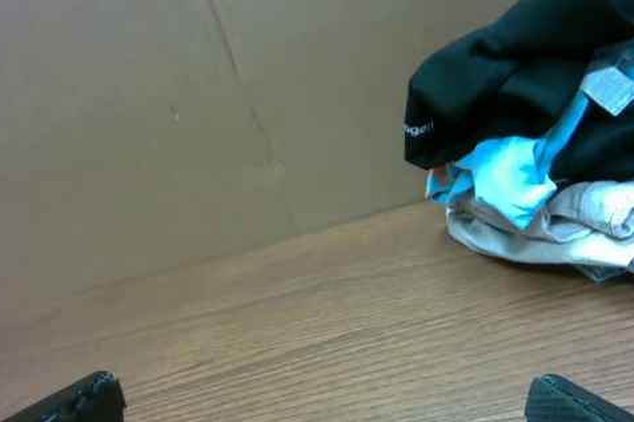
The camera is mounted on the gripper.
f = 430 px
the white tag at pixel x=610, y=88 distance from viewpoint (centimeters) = 34.8
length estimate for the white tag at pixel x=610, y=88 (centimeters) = 4.2
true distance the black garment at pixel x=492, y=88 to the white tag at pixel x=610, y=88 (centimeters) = 9.5
